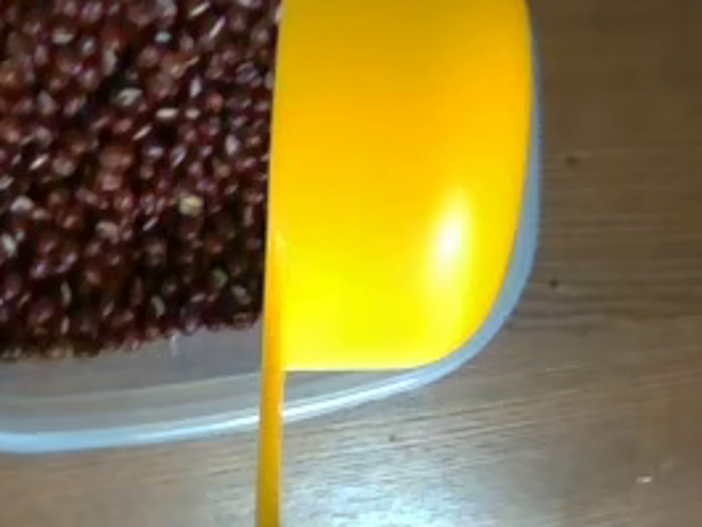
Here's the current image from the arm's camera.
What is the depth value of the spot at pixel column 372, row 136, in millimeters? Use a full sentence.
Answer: The spot at pixel column 372, row 136 is at a depth of 94 mm.
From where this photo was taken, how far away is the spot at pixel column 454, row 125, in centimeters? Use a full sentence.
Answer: Looking through the camera, the spot at pixel column 454, row 125 is about 9.5 cm away.
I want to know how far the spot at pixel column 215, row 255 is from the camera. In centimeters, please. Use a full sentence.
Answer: In camera coordinates, the spot at pixel column 215, row 255 has a depth of 23.0 cm.
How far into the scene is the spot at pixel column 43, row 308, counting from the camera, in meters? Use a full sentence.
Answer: Seen from the camera, the spot at pixel column 43, row 308 lies at a depth of 0.205 m.
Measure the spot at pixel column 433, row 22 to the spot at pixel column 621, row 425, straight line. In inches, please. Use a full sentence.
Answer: The vector from the spot at pixel column 433, row 22 to the spot at pixel column 621, row 425 has a length of 10.4 in.
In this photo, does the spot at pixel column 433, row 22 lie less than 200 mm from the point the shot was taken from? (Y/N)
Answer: Y
